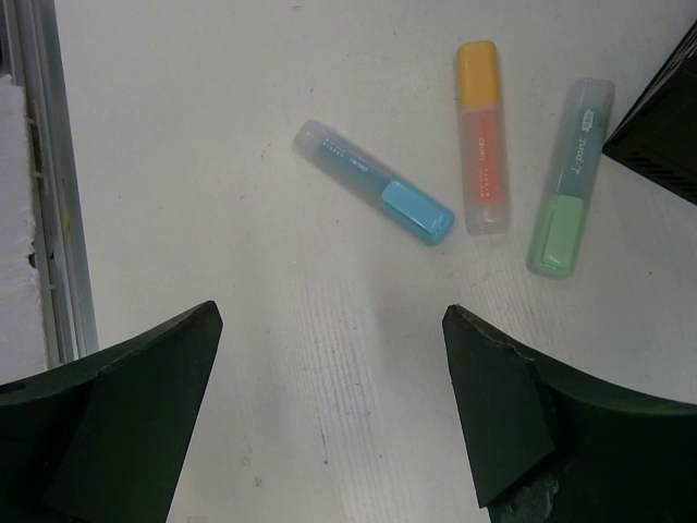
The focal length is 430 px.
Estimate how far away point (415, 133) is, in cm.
27.8
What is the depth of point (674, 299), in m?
0.235
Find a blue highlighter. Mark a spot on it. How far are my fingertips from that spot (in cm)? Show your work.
Where the fingertips would meet: pixel (330, 315), depth: about 14.9 cm
Blue highlighter: pixel (374, 196), depth: about 27.0 cm
Forward = object depth - fingertip depth = 27.0 - 14.9 = 12.1 cm
Right of the fingertips: about 2.2 cm
Down from the fingertips: about -6.2 cm
Total distance = sqrt(forward^2 + right^2 + down^2) = sqrt(12.1^2 + 2.2^2 + (-6.2)^2) = 13.8 cm
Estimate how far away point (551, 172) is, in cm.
25.7
